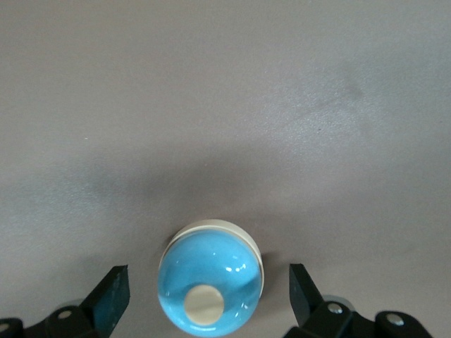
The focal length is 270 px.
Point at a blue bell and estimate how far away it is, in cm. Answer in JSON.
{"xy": [210, 285], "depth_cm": 13.4}
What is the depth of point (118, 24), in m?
0.17
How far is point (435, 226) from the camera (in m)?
0.17
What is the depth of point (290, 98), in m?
0.16
